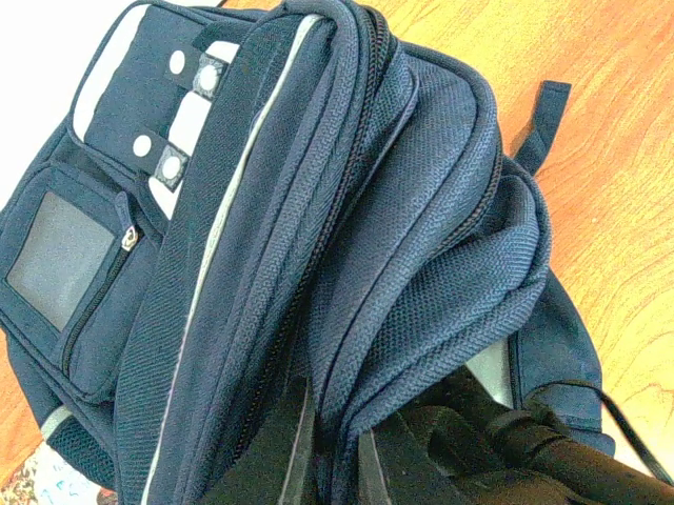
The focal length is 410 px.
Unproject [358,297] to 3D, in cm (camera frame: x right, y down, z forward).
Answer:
(0.5, 0.9, 8.5)

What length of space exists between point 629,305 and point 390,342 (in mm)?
327

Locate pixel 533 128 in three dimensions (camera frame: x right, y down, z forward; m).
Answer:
(0.181, -0.114, 0.369)

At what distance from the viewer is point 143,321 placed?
166mm

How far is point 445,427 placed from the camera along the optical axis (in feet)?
0.62

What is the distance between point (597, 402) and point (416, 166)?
30.0 centimetres

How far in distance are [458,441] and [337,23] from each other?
175mm

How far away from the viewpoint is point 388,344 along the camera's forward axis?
0.275 feet

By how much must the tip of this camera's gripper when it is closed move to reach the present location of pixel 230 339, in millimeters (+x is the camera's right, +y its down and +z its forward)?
(-26, -13, 7)

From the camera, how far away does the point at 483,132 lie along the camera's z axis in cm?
9.1

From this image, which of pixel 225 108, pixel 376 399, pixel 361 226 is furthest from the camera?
pixel 225 108

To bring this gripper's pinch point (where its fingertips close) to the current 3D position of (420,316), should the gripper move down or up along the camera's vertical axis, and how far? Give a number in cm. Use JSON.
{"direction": "up", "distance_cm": 2.2}

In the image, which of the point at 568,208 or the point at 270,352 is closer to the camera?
the point at 270,352

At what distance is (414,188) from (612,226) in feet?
1.08

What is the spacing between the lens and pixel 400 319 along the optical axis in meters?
0.09

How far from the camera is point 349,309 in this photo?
8.5cm

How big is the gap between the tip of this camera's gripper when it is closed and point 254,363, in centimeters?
2.1

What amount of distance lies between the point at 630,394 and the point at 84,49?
0.58 meters

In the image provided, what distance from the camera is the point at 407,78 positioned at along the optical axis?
103mm

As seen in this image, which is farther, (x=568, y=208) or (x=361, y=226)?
(x=568, y=208)

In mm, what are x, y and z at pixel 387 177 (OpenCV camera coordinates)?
(13, -18, 98)

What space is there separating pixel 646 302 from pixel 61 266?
46.5 cm

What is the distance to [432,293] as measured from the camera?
0.09 meters

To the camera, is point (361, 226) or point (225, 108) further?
point (225, 108)

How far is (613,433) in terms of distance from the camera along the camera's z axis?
30.3 centimetres

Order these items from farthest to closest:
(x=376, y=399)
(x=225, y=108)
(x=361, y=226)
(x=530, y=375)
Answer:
1. (x=530, y=375)
2. (x=225, y=108)
3. (x=361, y=226)
4. (x=376, y=399)

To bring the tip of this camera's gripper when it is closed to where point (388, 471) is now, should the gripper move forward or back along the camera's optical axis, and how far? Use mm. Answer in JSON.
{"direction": "back", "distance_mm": 40}
